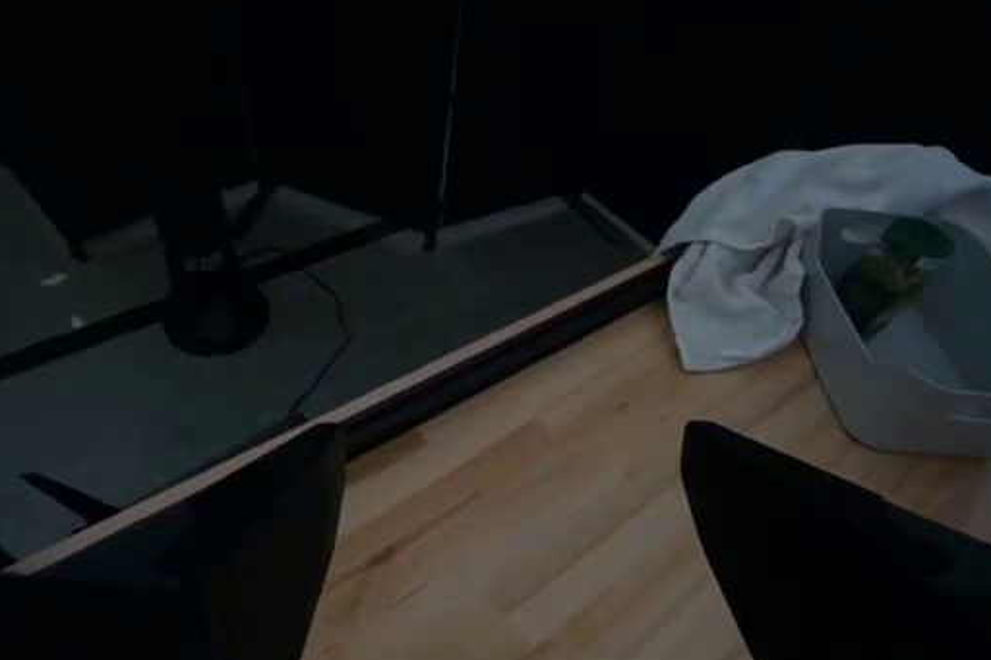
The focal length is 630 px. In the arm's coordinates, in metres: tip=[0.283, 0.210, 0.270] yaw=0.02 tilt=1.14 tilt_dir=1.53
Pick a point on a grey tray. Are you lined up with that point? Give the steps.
Grey tray: pixel (924, 388)
Going straight down, the gripper lands: below the image
Offset right in the image ~ 0.316 m
Offset up in the image ~ 0.204 m
Image right, in the arm's axes = (cos(yaw), sin(yaw)) = (cos(0.02), sin(0.02)) = (1.000, 0.020)
Image up, in the arm's axes = (-sin(yaw), cos(yaw)) = (-0.020, 1.000)
Move = offset right * image right + offset up * image up = 0.316 * (1.000, 0.020) + 0.204 * (-0.020, 1.000) = (0.312, 0.210) m
Target = tip + move = (0.283, 0.210) + (0.312, 0.210) = (0.595, 0.420) m
Distance to move = sqrt(0.312**2 + 0.210**2) = 0.376 m
Lined up (within 0.02 m)? 0.376 >= 0.02, so no
